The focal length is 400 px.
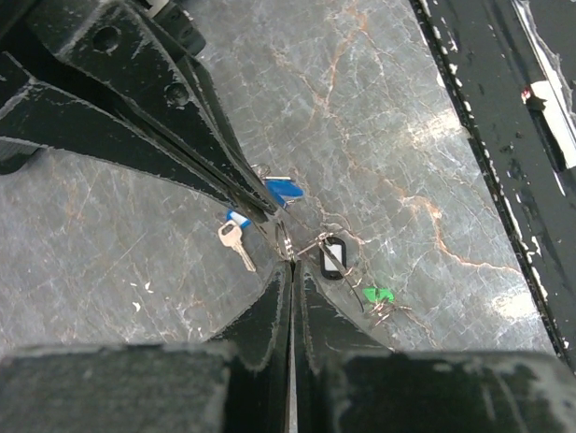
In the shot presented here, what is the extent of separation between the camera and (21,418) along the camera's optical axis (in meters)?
0.030

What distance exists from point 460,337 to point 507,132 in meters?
0.165

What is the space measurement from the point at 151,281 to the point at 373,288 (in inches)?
8.81

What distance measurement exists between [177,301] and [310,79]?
0.248 m

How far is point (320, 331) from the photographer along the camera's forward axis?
0.086 metres

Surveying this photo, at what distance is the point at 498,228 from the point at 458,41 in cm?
15.3

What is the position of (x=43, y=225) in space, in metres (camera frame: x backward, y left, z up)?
(-0.465, 0.279, -0.011)

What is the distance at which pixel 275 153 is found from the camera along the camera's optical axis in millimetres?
372

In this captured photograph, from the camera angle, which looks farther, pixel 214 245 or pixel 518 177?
pixel 214 245

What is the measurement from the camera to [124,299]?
0.424 m

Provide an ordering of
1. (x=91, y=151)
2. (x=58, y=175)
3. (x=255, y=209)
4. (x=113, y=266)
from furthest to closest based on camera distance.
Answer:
(x=58, y=175), (x=113, y=266), (x=255, y=209), (x=91, y=151)

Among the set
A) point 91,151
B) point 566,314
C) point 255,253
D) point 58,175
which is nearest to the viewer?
point 91,151

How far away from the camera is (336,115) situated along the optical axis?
354 millimetres

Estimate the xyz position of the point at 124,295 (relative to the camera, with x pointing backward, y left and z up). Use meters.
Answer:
(-0.424, 0.170, -0.083)

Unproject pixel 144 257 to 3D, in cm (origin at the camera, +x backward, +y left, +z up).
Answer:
(-41.7, 14.7, -4.2)

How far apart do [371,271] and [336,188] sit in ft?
0.254

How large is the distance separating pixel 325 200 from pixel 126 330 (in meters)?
0.250

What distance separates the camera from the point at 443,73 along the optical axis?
0.326 m

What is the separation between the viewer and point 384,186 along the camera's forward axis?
339mm

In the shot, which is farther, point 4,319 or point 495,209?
point 4,319

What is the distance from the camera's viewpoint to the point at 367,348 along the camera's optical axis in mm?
75

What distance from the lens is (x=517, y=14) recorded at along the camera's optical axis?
307 millimetres

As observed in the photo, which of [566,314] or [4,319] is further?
[4,319]
